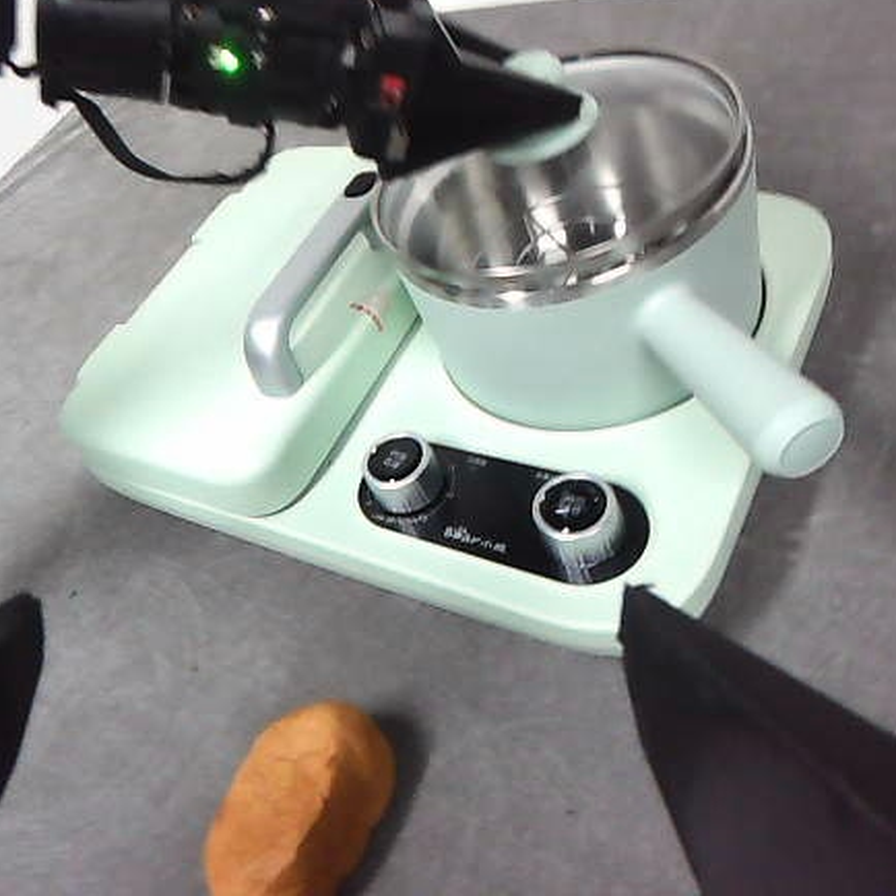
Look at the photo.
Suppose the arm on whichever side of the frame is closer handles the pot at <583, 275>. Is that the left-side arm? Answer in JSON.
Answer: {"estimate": "no"}
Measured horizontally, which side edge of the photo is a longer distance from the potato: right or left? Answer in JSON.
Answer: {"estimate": "right"}
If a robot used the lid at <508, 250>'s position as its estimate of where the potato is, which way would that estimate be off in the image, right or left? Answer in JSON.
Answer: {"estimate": "right"}
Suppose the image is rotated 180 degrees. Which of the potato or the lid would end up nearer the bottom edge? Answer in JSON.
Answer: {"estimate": "the lid"}
